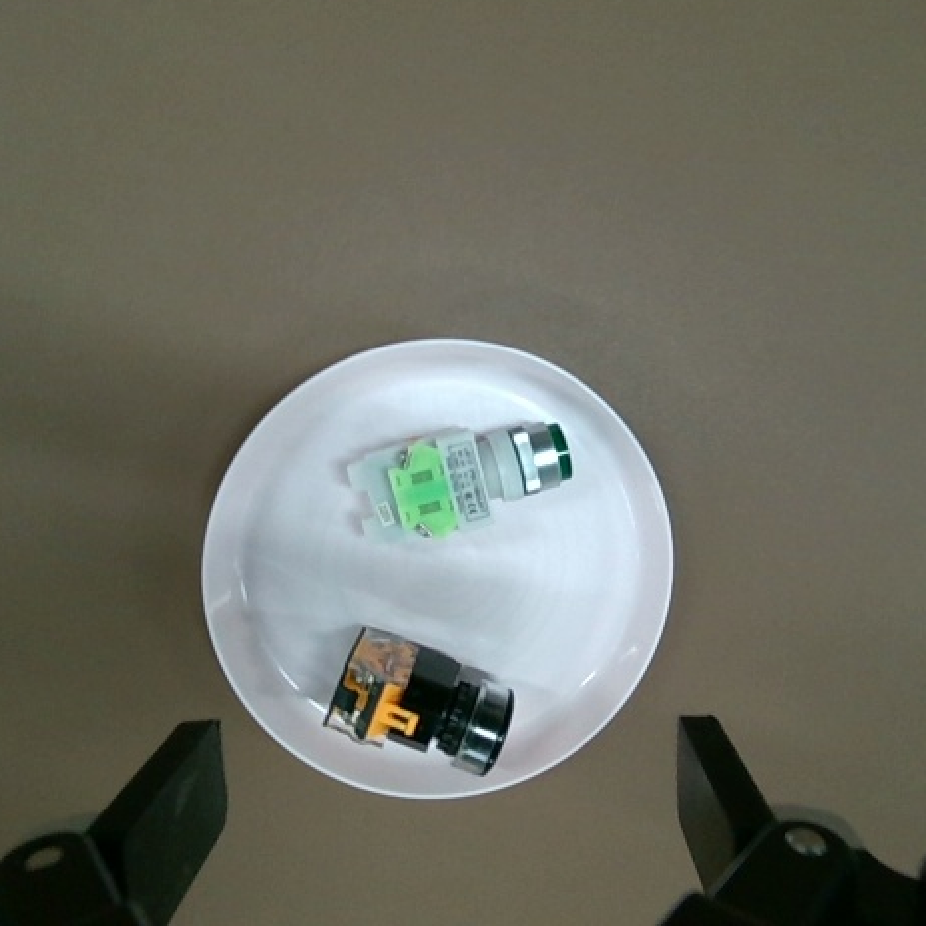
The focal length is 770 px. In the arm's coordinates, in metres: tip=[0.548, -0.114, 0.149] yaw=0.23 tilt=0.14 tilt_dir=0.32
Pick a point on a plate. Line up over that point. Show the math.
Plate: at (546, 598)
Spot straight below the gripper: (419, 559)
Gap right in the picture: about 0.052 m
Gap up in the picture: about -0.018 m
Picture right, in the arm's axes = (cos(yaw), sin(yaw)) = (cos(0.23), sin(0.23)) = (0.974, 0.228)
Picture up, in the arm's axes = (-sin(yaw), cos(yaw)) = (-0.228, 0.974)
Move = gap right * picture right + gap up * picture up = 0.052 * (0.974, 0.228) + (-0.018) * (-0.228, 0.974) = (0.055, -0.006) m
Goal = tip + move = (0.548, -0.114) + (0.055, -0.006) = (0.603, -0.120) m
Distance to move = sqrt(0.055^2 + (-0.006)^2) = 0.055 m
Lined up to begin with (within 0.02 m)? 0.055 >= 0.02, so no
